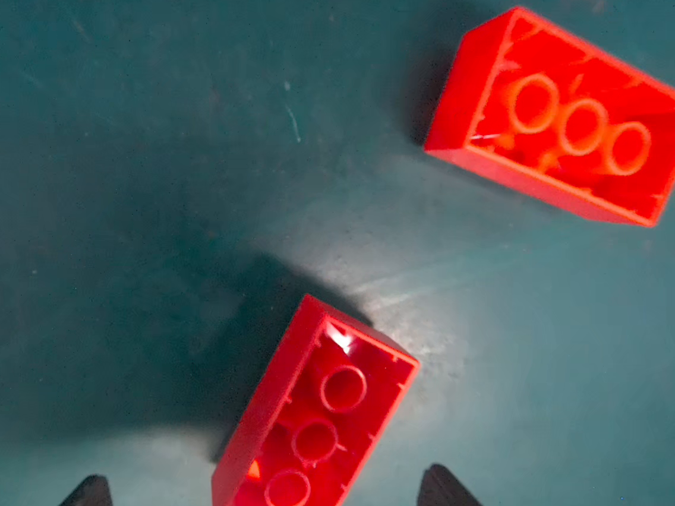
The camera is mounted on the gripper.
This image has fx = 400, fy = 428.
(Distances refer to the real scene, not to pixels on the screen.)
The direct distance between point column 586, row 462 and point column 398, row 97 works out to 15.5 centimeters.
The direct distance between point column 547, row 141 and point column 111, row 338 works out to 13.0 centimeters.
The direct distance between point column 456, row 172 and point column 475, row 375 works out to 6.7 centimeters.
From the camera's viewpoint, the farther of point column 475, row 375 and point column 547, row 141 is point column 475, row 375.
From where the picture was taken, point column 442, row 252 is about 13.5 centimeters away.
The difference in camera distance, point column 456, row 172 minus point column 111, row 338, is 2.5 centimeters.
